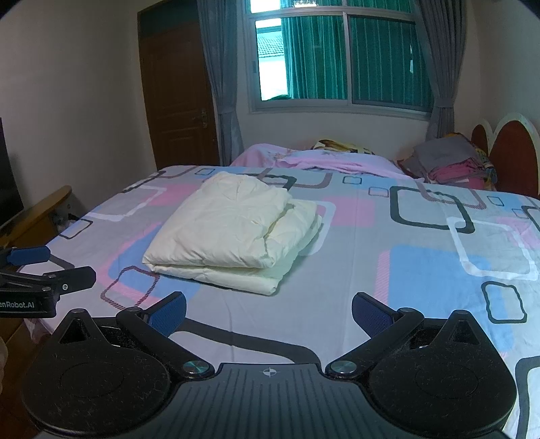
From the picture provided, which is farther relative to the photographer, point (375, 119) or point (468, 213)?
point (375, 119)

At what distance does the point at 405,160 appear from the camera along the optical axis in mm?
1817

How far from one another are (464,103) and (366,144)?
1006 millimetres

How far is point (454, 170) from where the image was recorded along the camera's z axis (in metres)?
1.271

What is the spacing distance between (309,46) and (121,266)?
2.106m

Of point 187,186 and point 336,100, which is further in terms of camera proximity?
point 336,100

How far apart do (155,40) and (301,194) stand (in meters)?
2.290

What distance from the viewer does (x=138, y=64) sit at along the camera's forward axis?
5.996ft

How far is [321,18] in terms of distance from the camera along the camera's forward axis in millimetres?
1481

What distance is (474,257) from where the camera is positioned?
41.8cm

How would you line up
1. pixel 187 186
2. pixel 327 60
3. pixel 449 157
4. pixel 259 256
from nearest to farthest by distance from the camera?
pixel 259 256, pixel 187 186, pixel 449 157, pixel 327 60

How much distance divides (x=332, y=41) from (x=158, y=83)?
1.617 m

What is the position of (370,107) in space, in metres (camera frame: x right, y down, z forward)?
(0.790, -1.035, 1.786)

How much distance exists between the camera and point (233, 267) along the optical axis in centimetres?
36.8

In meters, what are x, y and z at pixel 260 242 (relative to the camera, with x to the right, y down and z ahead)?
(-0.019, 0.013, 0.359)

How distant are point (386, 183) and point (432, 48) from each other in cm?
158.5

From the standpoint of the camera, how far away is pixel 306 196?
0.700 meters

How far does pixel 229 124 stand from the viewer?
6.484 ft

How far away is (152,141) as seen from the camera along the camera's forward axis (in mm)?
2270

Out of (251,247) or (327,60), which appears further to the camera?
(327,60)

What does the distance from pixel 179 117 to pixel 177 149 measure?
12.70 inches

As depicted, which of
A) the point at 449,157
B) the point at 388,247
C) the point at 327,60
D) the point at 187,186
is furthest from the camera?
the point at 327,60

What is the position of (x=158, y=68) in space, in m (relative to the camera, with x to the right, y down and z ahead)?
(-1.088, -1.557, 1.818)
